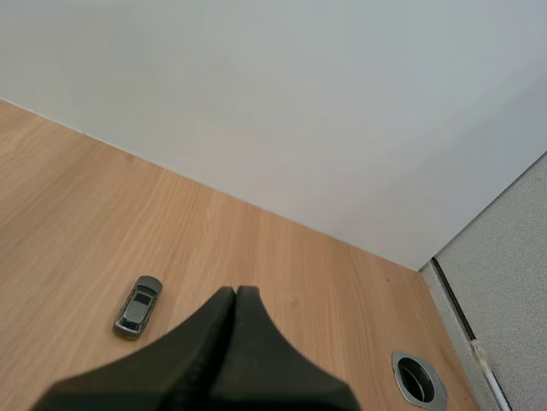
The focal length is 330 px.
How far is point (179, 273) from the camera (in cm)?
37.5
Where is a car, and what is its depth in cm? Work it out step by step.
Location: (133, 316)
Edges: (123, 337), (153, 277)
Apparent size = √((153 − 123)² + (337 − 277)²) = 67 px
Actual size ≈ 6.4 cm
Distance from the camera = focal length × actual size ÷ apparent size = 330 × 6.4 ÷ 67 = 31.5 cm
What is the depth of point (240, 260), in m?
0.43
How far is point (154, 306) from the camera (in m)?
0.33
